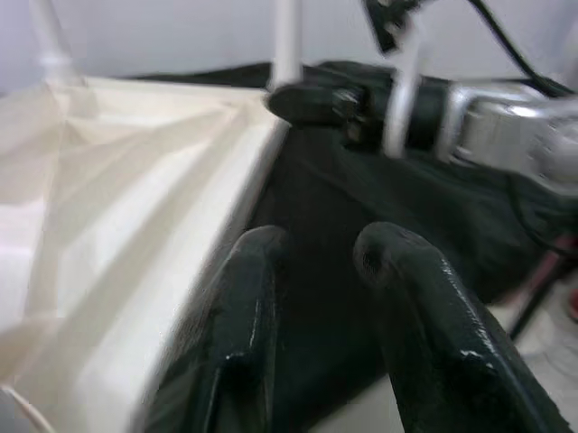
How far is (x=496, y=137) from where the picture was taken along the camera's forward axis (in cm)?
22.9

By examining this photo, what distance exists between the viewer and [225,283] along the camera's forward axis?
0.07 meters

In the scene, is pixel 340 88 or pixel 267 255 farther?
pixel 340 88

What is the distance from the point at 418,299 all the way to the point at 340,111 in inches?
7.87

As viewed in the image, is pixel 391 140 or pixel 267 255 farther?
pixel 391 140

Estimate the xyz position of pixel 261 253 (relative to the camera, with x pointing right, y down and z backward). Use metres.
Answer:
(-0.006, 0.008, -0.076)

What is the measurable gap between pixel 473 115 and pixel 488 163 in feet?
0.11

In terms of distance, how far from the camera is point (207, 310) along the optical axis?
6.3cm

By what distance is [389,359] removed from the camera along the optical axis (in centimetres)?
7.4

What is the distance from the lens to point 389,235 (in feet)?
0.29

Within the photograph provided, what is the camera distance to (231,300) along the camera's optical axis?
0.06 m

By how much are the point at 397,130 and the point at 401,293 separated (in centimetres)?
19.3

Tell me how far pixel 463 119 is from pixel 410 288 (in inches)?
7.87

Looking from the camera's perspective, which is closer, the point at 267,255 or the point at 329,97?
the point at 267,255

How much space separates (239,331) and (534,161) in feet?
0.78

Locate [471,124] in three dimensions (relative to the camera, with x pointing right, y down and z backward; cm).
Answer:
(11.4, -5.8, -23.1)

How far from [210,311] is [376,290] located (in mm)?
40

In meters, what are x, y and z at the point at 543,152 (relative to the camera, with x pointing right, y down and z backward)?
(0.154, -0.038, -0.222)

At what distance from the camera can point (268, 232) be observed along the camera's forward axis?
0.290 ft

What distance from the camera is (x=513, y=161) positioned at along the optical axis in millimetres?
231

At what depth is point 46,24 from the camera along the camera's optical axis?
18.24 inches
